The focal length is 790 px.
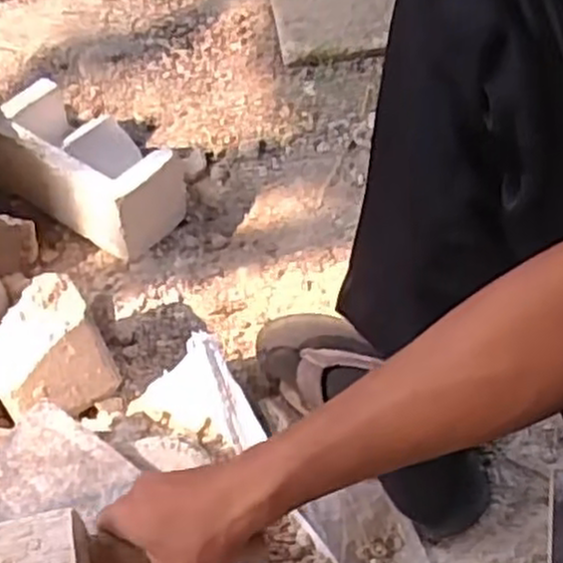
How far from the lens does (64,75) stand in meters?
1.046

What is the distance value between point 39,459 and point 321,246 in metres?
0.390

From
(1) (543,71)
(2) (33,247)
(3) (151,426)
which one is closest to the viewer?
(1) (543,71)

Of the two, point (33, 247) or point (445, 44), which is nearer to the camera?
point (445, 44)

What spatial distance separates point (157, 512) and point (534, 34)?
1.189ft

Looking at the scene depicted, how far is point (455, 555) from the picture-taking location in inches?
26.60

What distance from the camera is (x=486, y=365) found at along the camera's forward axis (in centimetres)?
42.2

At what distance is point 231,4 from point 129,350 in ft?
1.930

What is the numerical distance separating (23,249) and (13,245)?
13mm

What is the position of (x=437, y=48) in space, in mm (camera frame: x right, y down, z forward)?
(93, -136, 475)

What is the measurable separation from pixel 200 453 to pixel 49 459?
12.8 centimetres

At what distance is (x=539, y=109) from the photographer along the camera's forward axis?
0.463 m

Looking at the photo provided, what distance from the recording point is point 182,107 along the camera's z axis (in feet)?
3.391

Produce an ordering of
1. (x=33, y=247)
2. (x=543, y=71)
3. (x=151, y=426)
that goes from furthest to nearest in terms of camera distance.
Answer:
(x=33, y=247) > (x=151, y=426) > (x=543, y=71)

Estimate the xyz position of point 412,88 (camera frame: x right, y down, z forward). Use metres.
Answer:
(0.083, -0.121, 0.508)

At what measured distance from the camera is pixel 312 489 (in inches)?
18.29

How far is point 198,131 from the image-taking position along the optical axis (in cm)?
99.7

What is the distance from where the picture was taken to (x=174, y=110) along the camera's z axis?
3.383 feet

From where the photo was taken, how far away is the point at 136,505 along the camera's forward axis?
50.5cm

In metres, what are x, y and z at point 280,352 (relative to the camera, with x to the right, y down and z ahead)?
(0.000, 0.071, 0.773)

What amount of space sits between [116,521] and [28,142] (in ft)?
1.606

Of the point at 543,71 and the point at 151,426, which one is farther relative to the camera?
the point at 151,426
